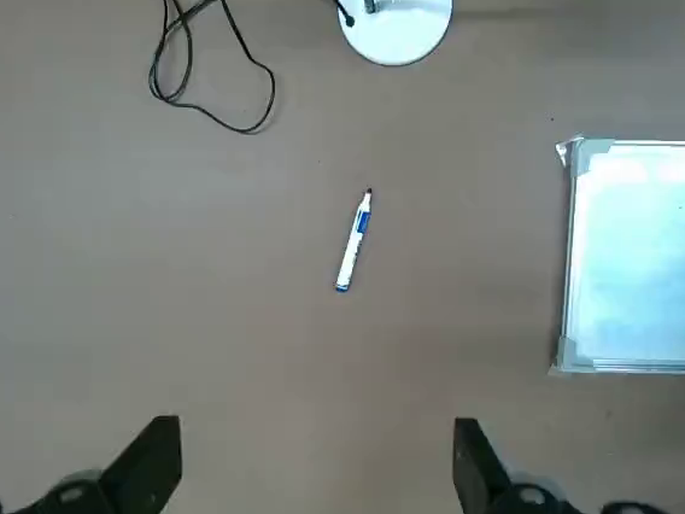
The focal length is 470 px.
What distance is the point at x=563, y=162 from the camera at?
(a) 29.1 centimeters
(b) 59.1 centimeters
(b) 59.1 centimeters
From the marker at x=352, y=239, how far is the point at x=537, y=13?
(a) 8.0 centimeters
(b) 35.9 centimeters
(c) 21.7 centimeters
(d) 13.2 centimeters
(b) 35.9 centimeters
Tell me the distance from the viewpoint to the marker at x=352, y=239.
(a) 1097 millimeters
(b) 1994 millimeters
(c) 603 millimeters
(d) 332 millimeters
(c) 603 millimeters
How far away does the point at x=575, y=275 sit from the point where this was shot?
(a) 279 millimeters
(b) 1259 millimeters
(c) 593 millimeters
(c) 593 millimeters
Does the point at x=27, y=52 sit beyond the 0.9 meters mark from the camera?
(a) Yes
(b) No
(b) No
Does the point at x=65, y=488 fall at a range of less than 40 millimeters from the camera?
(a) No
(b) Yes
(a) No
